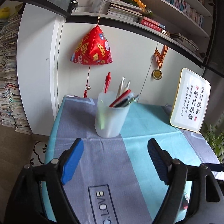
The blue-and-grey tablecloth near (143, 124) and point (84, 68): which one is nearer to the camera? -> The blue-and-grey tablecloth near (143, 124).
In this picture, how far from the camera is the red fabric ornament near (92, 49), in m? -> The depth is 0.321 m.
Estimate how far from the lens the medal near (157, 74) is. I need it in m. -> It's about 0.572 m away.
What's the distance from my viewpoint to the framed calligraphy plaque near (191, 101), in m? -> About 0.338 m.
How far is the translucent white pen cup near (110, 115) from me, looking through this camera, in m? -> Somewhere near 0.220 m.
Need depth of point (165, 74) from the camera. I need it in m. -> Around 0.595 m.
